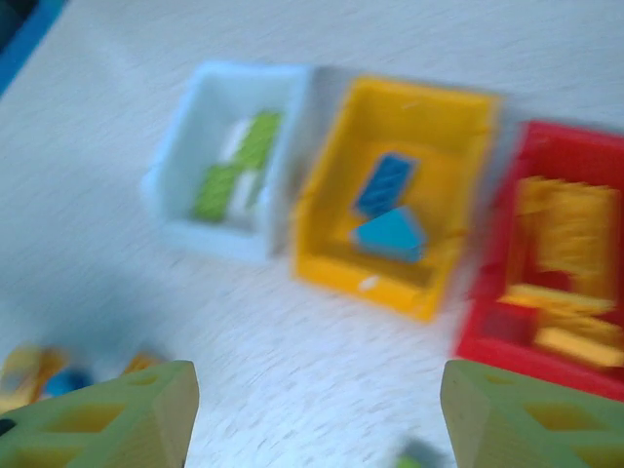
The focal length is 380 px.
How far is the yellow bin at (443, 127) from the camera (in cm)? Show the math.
True span ≈ 17.9 cm
Edge pixels: (355, 295), (428, 87)
Apparent span = √((428 - 355)² + (295 - 87)²) = 220 px
Distance from the camera = focal length · true span / apparent span = 380 · 17.9 / 220 = 30.9 cm
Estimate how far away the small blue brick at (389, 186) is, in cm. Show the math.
True span ≈ 3.1 cm
Edge pixels: (371, 176), (400, 193)
Apparent span = √((400 - 371)² + (193 - 176)²) = 34 px
Distance from the camera = focal length · true span / apparent span = 380 · 3.1 / 34 = 34.6 cm
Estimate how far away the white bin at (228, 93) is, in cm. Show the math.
True span ≈ 18.5 cm
Edge pixels: (200, 252), (261, 65)
Apparent span = √((261 - 200)² + (252 - 65)²) = 197 px
Distance from the camera = focal length · true span / apparent span = 380 · 18.5 / 197 = 35.7 cm
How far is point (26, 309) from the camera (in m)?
0.400
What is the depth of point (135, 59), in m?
0.522
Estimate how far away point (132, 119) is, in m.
0.477
